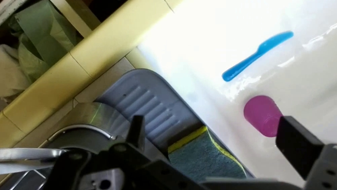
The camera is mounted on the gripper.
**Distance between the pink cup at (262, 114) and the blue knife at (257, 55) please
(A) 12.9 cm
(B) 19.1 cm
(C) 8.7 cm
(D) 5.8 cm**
A

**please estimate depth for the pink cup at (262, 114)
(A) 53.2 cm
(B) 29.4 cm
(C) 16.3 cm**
A

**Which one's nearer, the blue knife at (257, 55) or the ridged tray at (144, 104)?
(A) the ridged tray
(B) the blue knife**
A

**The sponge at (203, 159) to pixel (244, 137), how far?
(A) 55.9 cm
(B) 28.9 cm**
B

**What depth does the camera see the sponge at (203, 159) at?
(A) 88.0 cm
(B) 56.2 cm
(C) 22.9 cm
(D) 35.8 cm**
D

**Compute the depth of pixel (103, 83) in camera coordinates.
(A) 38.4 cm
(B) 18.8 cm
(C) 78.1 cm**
A

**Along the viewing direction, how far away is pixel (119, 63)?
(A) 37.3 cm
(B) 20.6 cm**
A

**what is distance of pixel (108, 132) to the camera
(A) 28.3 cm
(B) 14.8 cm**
A

